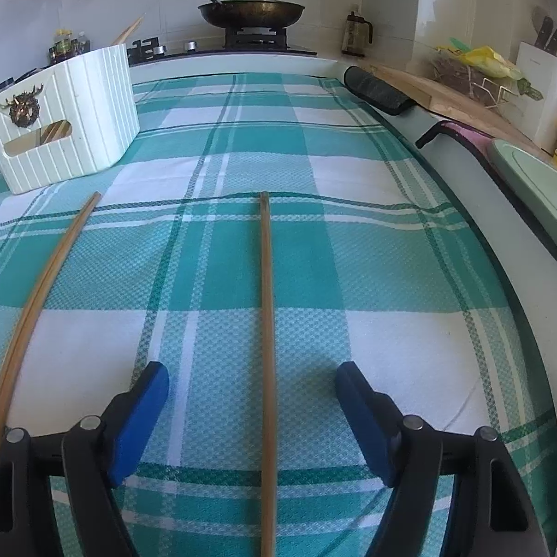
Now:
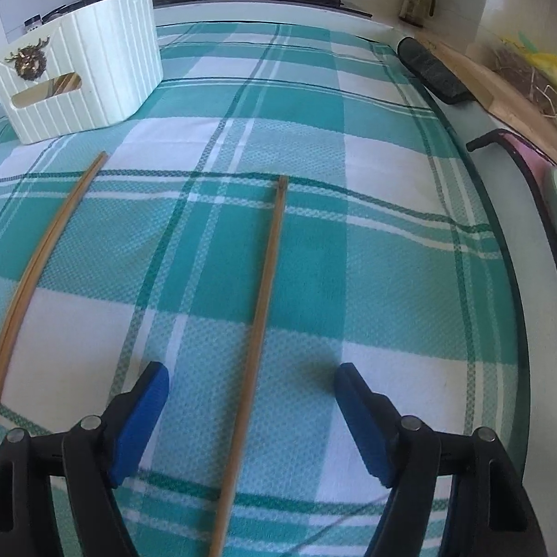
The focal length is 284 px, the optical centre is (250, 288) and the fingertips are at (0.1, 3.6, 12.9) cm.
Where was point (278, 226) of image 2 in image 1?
[267, 230]
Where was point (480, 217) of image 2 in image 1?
[441, 198]
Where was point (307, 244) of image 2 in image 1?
[295, 242]
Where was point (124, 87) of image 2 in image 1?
[109, 134]
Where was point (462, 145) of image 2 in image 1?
[413, 146]
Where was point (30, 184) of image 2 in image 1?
[26, 225]
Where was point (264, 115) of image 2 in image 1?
[237, 150]
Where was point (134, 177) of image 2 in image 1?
[129, 209]
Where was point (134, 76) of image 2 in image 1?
[117, 124]
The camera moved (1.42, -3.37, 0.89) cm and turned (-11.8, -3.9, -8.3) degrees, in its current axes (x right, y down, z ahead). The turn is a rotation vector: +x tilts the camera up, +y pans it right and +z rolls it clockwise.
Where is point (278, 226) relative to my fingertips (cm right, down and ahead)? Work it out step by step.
Same point in image 1: (267, 230)
Lens distortion: small
Without the rotation = (267, 230) rotated by (11.8, 3.9, 8.3) degrees = (302, 170)
Parallax in y = 170 - 226 = -56 px
Pixels from centre = 170 - 288 = -118 px
Depth = (focal length × move down - pixels from centre × move ahead) / parallax = (284 × (-3.37) - (-118) × 0.89) / (-56) = (-957.08 - (-105.02)) / (-56) = -852.06 / (-56) = 15.2 cm
Right of the camera = (x - centre x) × depth / focal length = (278 - 250) × 15.2 / 284 = 1.5 cm
Down from the camera = (y - centre y) × depth / focal length = (226 - 288) × 15.2 / 284 = -3.3 cm
Offset = (right, down, depth) - fingertips = (1.5, -3.3, 15.2) - (0.1, 3.6, 12.9) = (1.4, -6.9, 2.3) cm
Would closing now pinch that exact spot? no
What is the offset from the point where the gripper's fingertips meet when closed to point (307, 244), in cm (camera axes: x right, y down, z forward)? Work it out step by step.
Same point in image 1: (295, 242)
Lens distortion: small
Without the rotation = (295, 242) rotated by (11.8, 3.9, 8.3) degrees = (329, 187)
Parallax in y = 187 - 244 = -57 px
Pixels from centre = 187 - 288 = -101 px
Depth = (focal length × move down - pixels from centre × move ahead) / parallax = (284 × (-3.37) - (-101) × 0.89) / (-57) = (-957.08 - (-89.89)) / (-57) = -867.19 / (-57) = 15.2 cm
Right of the camera = (x - centre x) × depth / focal length = (307 - 250) × 15.2 / 284 = 3.1 cm
Down from the camera = (y - centre y) × depth / focal length = (244 - 288) × 15.2 / 284 = -2.4 cm
Offset = (right, down, depth) - fingertips = (3.1, -2.4, 15.2) - (0.1, 3.6, 12.9) = (3.0, -6.0, 2.3) cm
Would closing now pinch that exact spot? no
